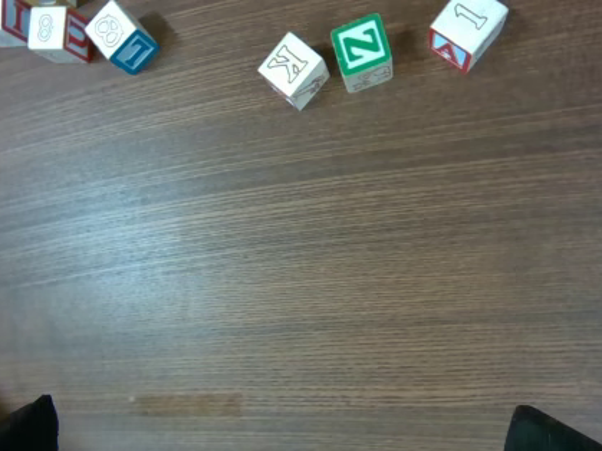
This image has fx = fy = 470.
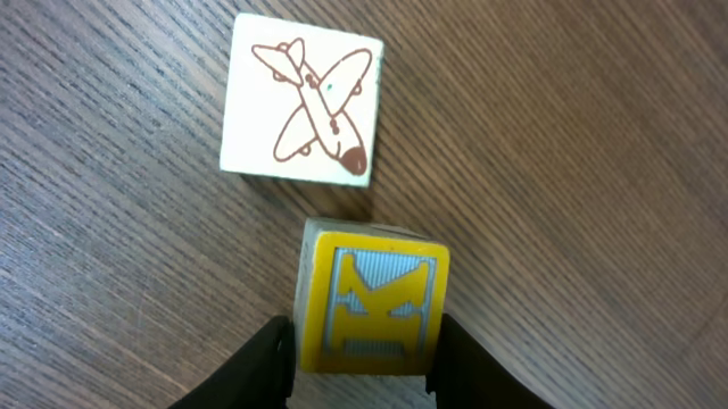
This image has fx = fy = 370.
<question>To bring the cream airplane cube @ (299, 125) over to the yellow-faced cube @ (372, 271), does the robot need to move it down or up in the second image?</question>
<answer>down</answer>
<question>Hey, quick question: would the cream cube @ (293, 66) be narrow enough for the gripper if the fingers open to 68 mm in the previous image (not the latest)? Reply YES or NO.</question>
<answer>YES.</answer>
